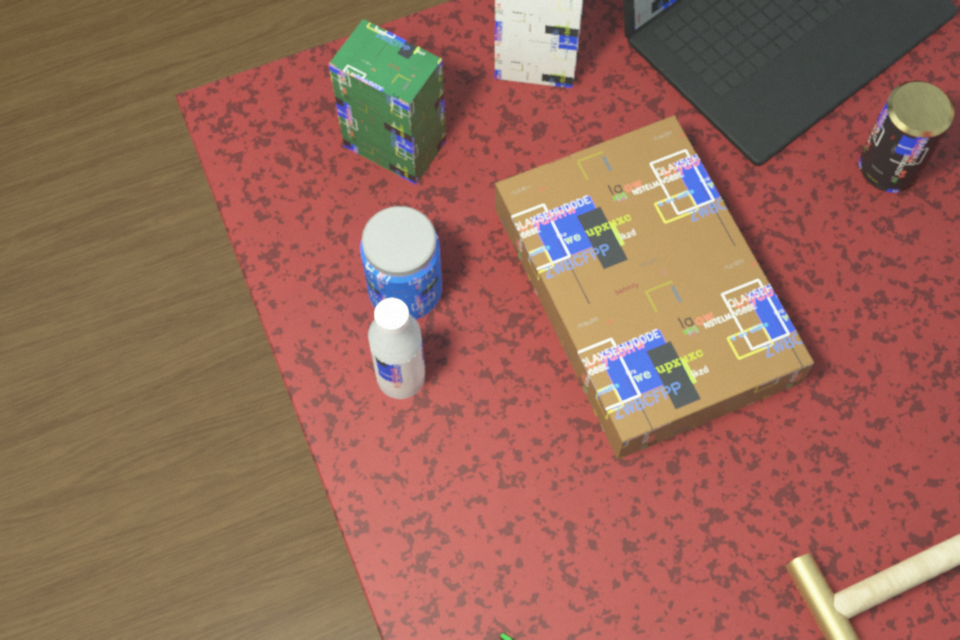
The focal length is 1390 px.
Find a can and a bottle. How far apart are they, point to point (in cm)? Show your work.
Can: pixel (905, 136), depth ≈ 137.6 cm
Bottle: pixel (397, 350), depth ≈ 127.9 cm
Gap across the image ≈ 54.1 cm
Depth gap = 137.6 - 127.9 = 9.7 cm
Distance = √(gap across the image² + depth gap²) = √(54.1² + 9.7²) = 55.0 cm
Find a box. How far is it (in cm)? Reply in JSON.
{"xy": [389, 100], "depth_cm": 135.1}
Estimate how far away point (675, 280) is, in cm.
137.6
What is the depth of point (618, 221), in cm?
140.2
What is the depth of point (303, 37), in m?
2.66
